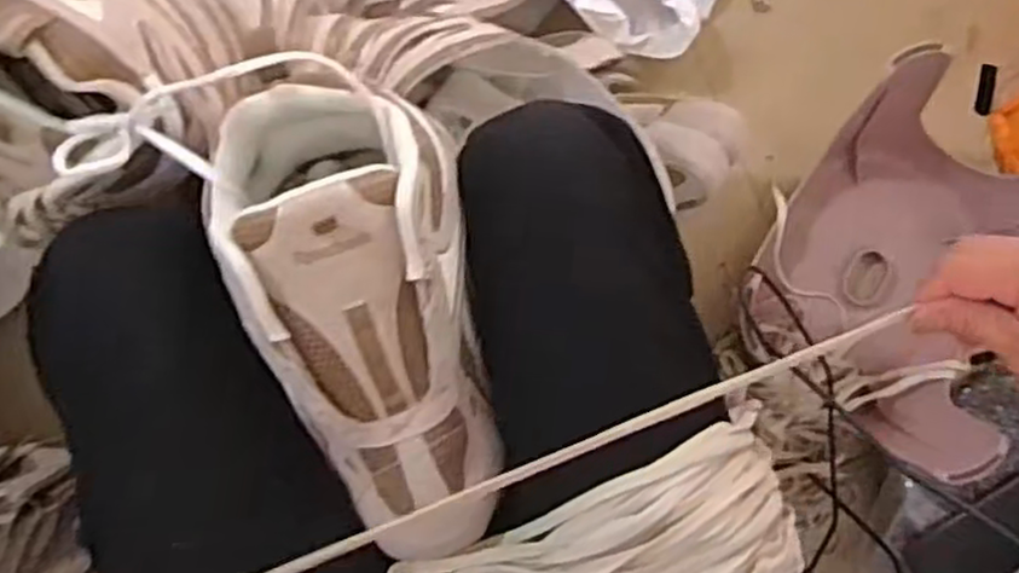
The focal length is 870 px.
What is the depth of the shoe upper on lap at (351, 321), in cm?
45.0
